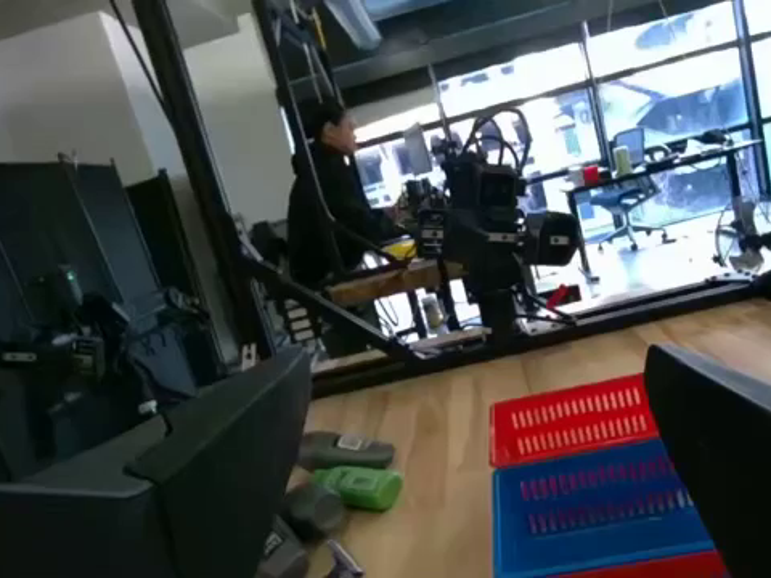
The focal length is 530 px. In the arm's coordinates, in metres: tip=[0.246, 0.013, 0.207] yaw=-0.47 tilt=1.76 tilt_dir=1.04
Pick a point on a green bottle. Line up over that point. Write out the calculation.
Green bottle: pixel (367, 487)
Where the gripper would land: below the picture
Gap right in the picture ~ -0.135 m
Gap up in the picture ~ 0.331 m
Picture right, in the arm's axes = (cos(yaw), sin(yaw)) = (cos(-0.47), sin(-0.47)) = (0.892, -0.453)
Picture up, in the arm's axes = (-sin(yaw), cos(yaw)) = (0.453, 0.892)
Move = gap right * picture right + gap up * picture up = -0.135 * (0.892, -0.453) + 0.331 * (0.453, 0.892) = (0.030, 0.356) m
Target = tip + move = (0.246, 0.013) + (0.030, 0.356) = (0.276, 0.369) m
Distance to move = sqrt(0.030**2 + 0.356**2) = 0.357 m
Lined up already (within 0.02 m)? 0.357 >= 0.02, so no
